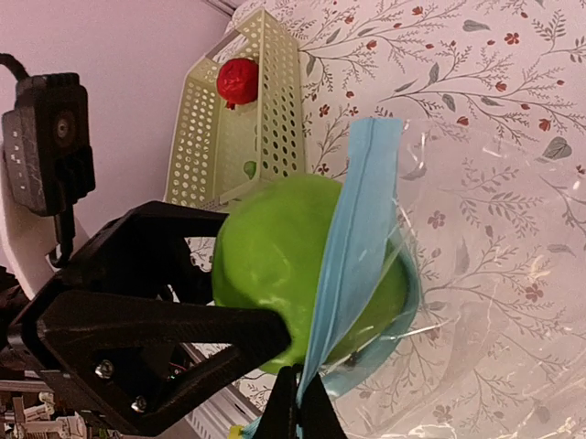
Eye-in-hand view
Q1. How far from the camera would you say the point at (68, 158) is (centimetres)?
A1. 9.9

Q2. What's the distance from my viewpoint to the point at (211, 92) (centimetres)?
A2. 53.5

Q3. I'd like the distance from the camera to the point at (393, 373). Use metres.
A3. 0.245

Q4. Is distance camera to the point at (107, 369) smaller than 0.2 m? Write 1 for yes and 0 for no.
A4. 1

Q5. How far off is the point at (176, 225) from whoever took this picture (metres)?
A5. 0.149

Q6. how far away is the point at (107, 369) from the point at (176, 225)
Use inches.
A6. 3.2

